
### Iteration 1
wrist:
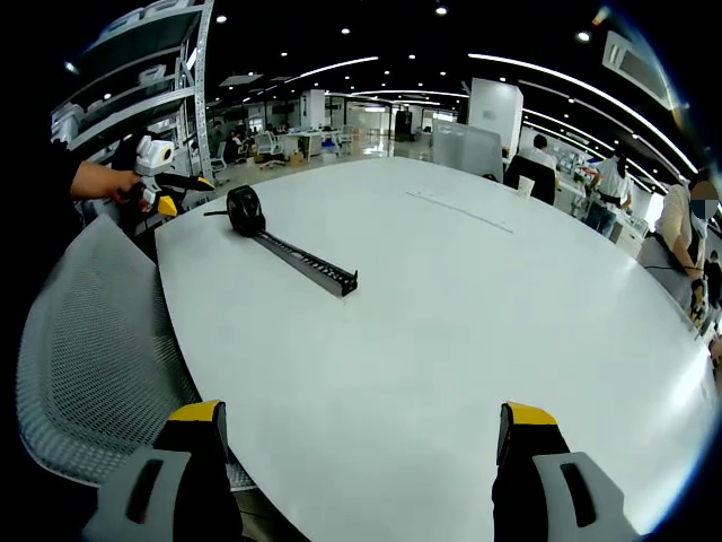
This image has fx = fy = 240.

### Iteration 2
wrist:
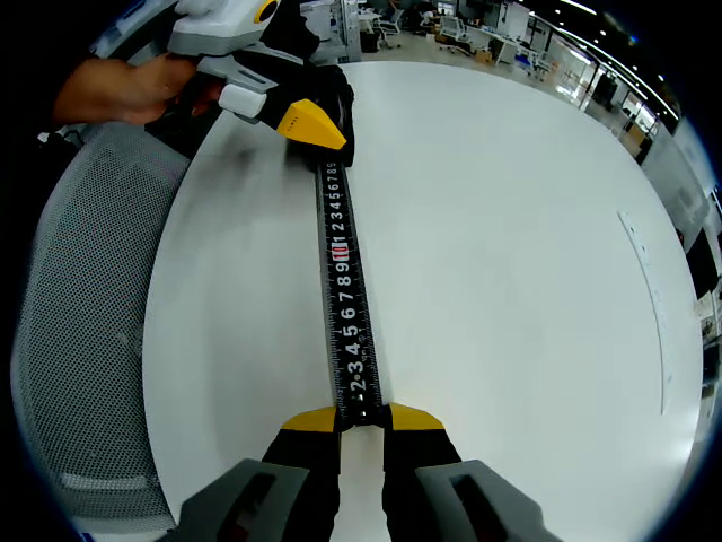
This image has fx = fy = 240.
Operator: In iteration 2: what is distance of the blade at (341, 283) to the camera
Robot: 12.9 cm from the camera.
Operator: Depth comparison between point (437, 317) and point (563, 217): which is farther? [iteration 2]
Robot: Point (563, 217) is more distant.
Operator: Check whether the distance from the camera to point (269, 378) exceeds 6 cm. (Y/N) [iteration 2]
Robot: Y
